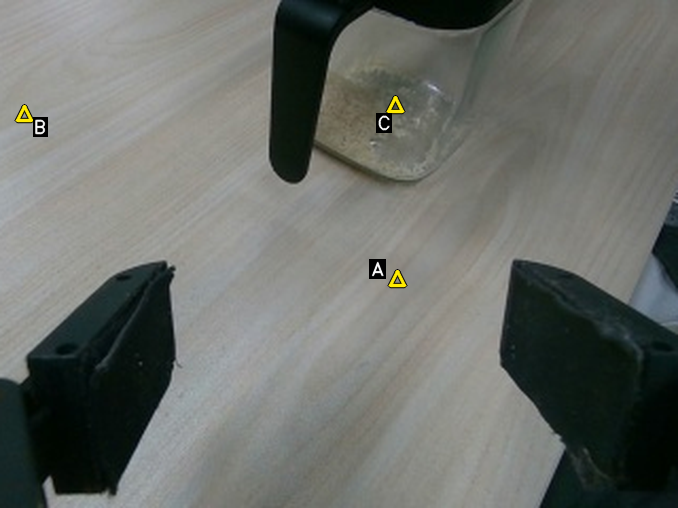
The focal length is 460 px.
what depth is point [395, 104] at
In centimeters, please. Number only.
21.8
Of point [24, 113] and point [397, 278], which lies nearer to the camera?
point [397, 278]
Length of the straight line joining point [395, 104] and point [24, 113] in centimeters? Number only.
16.8
